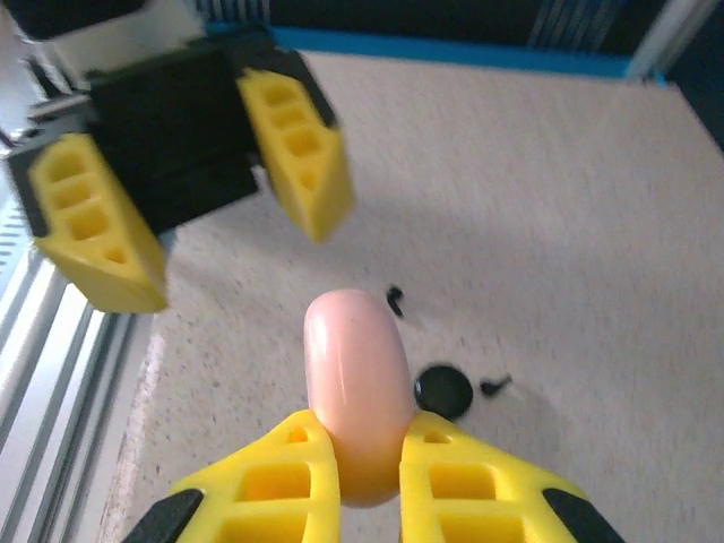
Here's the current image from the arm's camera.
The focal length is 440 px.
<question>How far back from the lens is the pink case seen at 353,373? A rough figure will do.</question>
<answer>About 84 millimetres</answer>
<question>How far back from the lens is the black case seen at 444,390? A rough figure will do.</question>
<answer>About 365 millimetres</answer>
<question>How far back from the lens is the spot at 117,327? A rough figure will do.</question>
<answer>About 384 millimetres</answer>
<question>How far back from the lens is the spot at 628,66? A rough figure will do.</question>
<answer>About 758 millimetres</answer>
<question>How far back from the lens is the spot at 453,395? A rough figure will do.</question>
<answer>About 363 millimetres</answer>
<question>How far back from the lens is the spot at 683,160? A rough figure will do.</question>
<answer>About 601 millimetres</answer>
